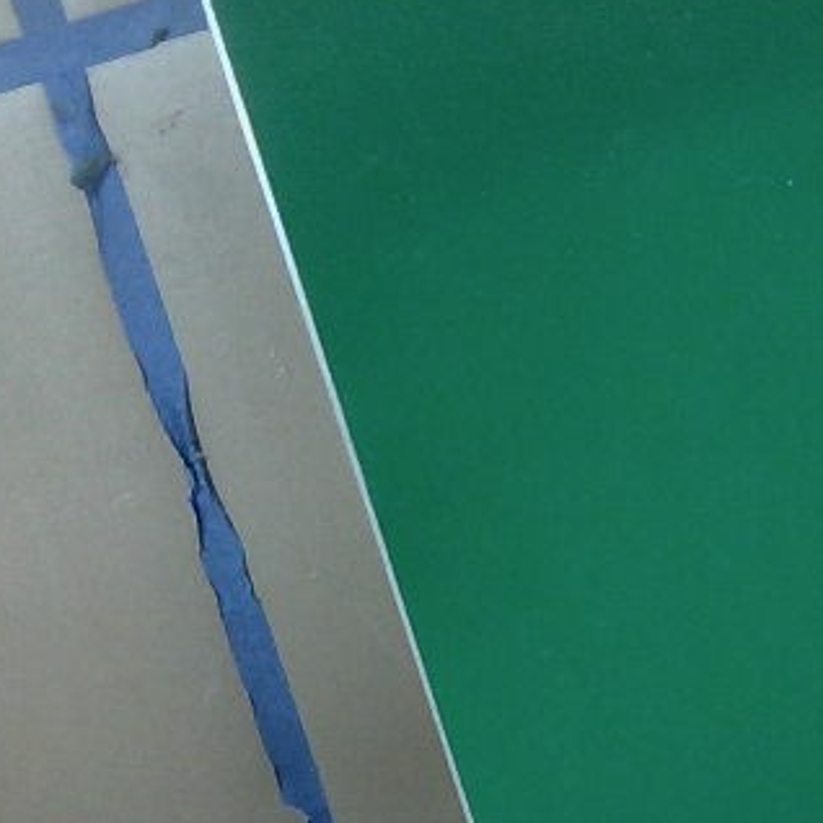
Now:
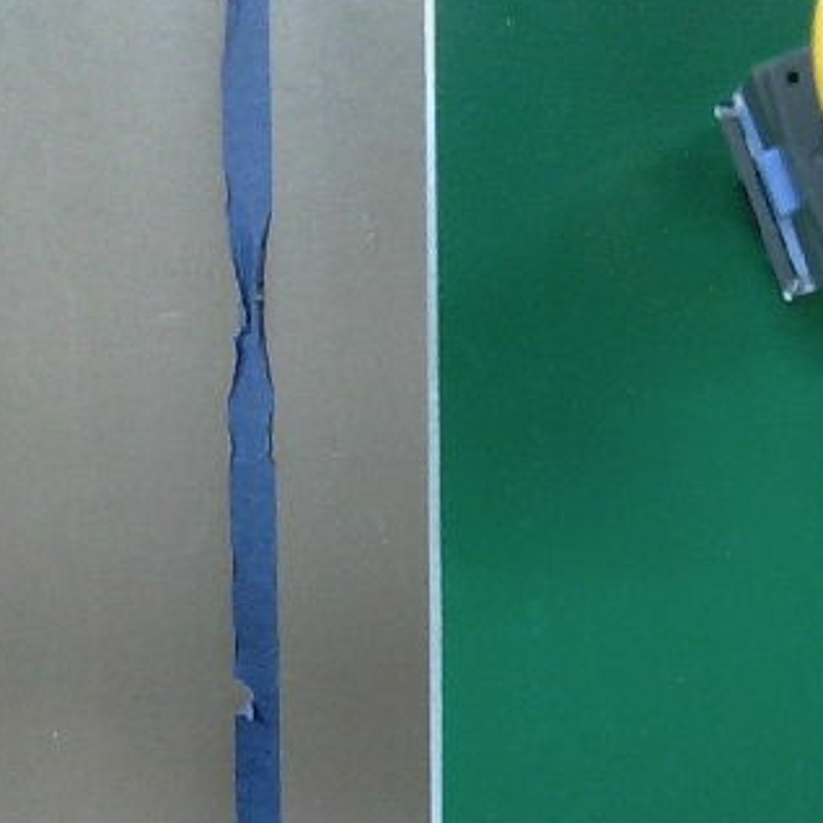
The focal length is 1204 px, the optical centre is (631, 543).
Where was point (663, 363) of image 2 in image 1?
[563, 412]
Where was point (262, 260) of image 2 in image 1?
[191, 421]
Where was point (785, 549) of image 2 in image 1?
[725, 543]
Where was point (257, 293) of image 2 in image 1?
[196, 452]
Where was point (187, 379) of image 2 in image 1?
[158, 549]
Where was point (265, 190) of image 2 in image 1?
[174, 358]
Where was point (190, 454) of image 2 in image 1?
[181, 615]
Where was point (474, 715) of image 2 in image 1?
[495, 777]
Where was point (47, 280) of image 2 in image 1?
[6, 500]
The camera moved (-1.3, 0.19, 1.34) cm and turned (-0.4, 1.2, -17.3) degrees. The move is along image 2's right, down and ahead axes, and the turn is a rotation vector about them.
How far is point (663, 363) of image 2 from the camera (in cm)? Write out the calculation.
In image 1: (563, 412)
Lens distortion: small
Corrected for the turn = (563, 412) rotated by (0.4, -1.2, 17.3) degrees = (581, 385)
Disparity in x = 581 - 663 = -82 px
Pixels from centre = 581 - 631 = -50 px
Depth = (focal length × move right - pixels from centre × move ahead) / disparity = (1204 × (-1.3) - (-50) × 1.34) / (-82) = (-1565.2 - (-67)) / (-82) = -1498.2 / (-82) = 18.3 cm
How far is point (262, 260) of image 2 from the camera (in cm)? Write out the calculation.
In image 1: (191, 421)
Lens distortion: small
Corrected for the turn = (191, 421) rotated by (0.4, -1.2, 17.3) degrees = (220, 281)
Disparity in x = 220 - 262 = -42 px
Pixels from centre = 220 - 631 = -411 px
Depth = (focal length × move right - pixels from centre × move ahead) / disparity = (1204 × (-1.3) - (-411) × 1.34) / (-42) = (-1565.2 - (-550.74)) / (-42) = -1014.46 / (-42) = 24.2 cm
